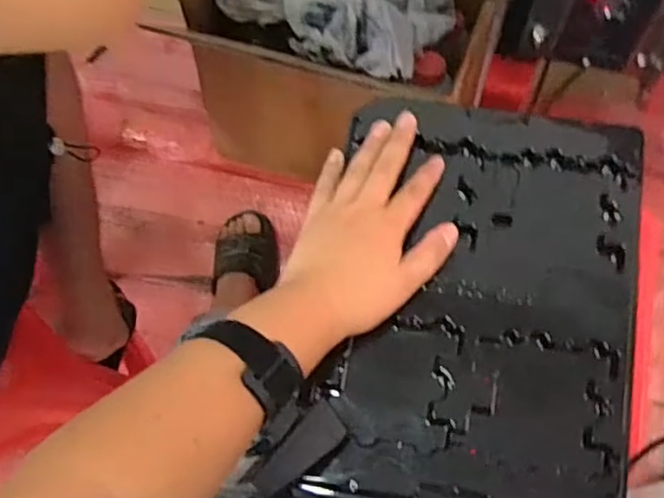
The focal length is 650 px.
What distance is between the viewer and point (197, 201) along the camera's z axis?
1198mm

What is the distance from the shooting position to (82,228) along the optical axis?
0.78m

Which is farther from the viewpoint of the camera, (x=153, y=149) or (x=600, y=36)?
(x=153, y=149)

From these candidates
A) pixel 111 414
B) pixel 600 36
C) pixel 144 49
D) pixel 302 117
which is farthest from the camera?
pixel 144 49

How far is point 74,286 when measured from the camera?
0.78 metres

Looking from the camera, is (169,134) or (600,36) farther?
(169,134)

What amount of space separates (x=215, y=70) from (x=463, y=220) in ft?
2.09

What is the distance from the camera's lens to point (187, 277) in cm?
114.6

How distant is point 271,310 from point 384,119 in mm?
181

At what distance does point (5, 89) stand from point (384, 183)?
38.3cm

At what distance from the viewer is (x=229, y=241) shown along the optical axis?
1088mm

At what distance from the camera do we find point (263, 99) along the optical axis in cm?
101.4

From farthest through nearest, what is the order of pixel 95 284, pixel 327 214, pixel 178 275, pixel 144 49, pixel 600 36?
pixel 144 49
pixel 178 275
pixel 95 284
pixel 600 36
pixel 327 214

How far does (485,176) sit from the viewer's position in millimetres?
484

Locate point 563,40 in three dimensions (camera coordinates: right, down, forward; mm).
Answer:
(183, -162, 536)

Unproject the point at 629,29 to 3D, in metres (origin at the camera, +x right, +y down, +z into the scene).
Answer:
(0.226, -0.164, 0.514)

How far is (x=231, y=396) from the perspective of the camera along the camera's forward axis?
33.3cm

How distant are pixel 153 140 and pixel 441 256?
0.85 m

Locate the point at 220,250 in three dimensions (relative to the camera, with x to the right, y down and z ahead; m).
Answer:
(-0.183, 0.006, 1.088)

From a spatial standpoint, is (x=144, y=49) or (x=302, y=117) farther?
(x=144, y=49)

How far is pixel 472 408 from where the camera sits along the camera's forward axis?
42.4 centimetres

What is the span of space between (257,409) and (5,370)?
18.49 inches

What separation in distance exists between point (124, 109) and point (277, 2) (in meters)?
0.41
